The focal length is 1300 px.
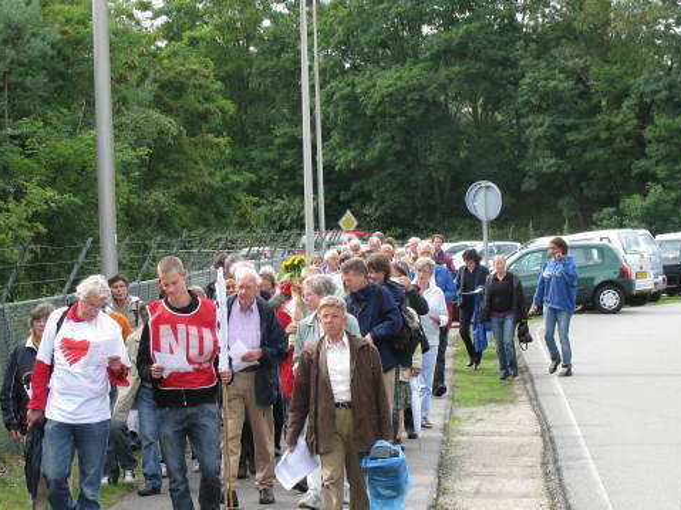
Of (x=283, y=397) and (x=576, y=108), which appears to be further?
(x=576, y=108)

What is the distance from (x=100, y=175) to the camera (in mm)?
12308

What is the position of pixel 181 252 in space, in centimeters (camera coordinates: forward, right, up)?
(1917, -236, 4)

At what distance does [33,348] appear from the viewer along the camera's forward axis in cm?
844

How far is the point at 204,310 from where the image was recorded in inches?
320

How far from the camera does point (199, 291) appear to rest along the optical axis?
29.5ft

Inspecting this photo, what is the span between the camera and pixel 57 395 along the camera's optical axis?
307 inches

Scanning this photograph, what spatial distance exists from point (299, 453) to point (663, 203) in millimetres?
57357

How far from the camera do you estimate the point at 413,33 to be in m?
67.7

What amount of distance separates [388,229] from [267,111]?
9167 millimetres

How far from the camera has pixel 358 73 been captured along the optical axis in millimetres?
67033

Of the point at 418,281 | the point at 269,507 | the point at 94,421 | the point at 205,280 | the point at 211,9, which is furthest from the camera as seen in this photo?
the point at 211,9

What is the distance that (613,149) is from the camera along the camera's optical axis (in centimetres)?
6699

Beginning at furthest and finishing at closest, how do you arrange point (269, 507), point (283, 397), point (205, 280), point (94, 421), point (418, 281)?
point (205, 280) > point (418, 281) > point (283, 397) > point (269, 507) > point (94, 421)

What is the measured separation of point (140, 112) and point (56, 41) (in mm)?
3991

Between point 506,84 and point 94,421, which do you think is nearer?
point 94,421

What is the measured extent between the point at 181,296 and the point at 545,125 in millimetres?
58499

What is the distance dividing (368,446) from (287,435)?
0.51 m

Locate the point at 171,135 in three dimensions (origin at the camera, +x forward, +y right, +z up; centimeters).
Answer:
(3585, -469, 331)

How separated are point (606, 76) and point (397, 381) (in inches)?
2271

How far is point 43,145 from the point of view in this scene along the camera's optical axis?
26.5 metres

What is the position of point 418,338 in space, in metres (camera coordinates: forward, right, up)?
(10.38, 0.63, -0.67)

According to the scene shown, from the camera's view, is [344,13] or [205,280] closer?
[205,280]
